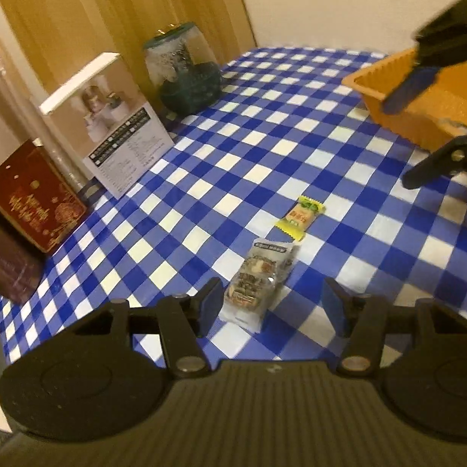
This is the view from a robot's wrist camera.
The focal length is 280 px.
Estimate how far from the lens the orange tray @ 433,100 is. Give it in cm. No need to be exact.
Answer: 36 centimetres
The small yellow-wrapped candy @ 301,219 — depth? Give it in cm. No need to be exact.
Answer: 27 centimetres
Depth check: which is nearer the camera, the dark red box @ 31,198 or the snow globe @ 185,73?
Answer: the dark red box
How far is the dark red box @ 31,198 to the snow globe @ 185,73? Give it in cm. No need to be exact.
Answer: 32 centimetres
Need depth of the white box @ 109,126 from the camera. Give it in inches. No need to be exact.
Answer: 13 inches
